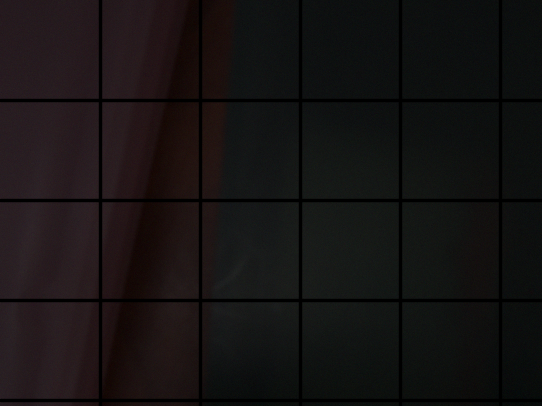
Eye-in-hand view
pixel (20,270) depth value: 9.8 centimeters
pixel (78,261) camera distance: 9.5 centimeters
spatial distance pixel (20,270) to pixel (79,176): 2.2 centimeters
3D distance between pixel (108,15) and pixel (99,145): 2.2 centimeters
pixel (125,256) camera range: 9.3 centimeters
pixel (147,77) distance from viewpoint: 8.7 centimeters
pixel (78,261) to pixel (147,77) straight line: 3.7 centimeters
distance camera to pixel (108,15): 8.8 centimeters
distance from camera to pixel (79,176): 9.3 centimeters
